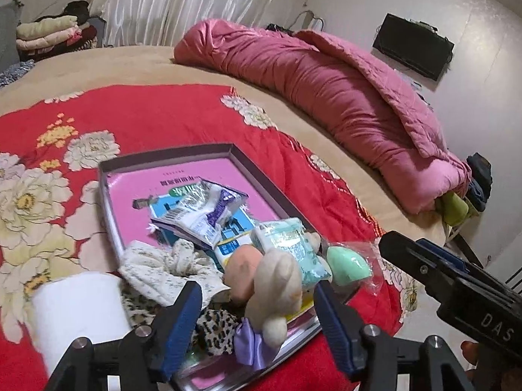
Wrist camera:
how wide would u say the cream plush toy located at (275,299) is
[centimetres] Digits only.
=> 3.6
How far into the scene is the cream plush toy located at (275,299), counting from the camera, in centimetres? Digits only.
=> 14.8
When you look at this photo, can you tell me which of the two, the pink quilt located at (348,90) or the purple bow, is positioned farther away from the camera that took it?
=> pink quilt
